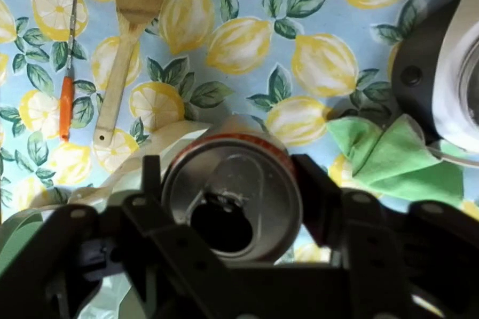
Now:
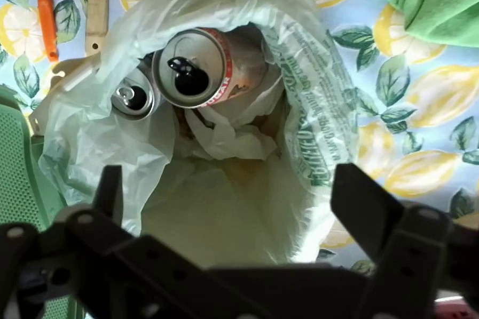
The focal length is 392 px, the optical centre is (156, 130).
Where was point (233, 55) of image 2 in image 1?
hidden
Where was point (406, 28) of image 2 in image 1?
[353, 175]
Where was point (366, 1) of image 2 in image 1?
[325, 148]
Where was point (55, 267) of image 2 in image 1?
on the gripper
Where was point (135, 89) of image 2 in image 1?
hidden
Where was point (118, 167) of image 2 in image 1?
moved
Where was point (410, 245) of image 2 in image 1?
on the gripper
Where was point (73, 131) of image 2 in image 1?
hidden
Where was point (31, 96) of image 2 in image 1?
[38, 164]
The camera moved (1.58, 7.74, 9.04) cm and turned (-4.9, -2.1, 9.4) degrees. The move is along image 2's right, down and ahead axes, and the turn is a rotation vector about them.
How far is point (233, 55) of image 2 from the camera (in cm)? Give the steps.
In image 1: hidden, so can't triangulate
Depth by eye: about 27.7 cm
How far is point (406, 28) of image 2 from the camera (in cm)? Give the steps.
In image 1: (353, 175)
Lens distortion: small
Corrected for the turn = (353, 175) rotated by (4.9, 2.1, -9.4) degrees = (373, 108)
Shift in y = 108 - 28 = 80 px
Pixels from centre = 108 - 130 = -22 px
Depth = (focal length * move down - pixels from centre * move ahead) / shift = (392 * 7.74 - (-22) * 9.04) / 80 = (3034.08 - (-198.88)) / 80 = 3232.96 / 80 = 40.4 cm
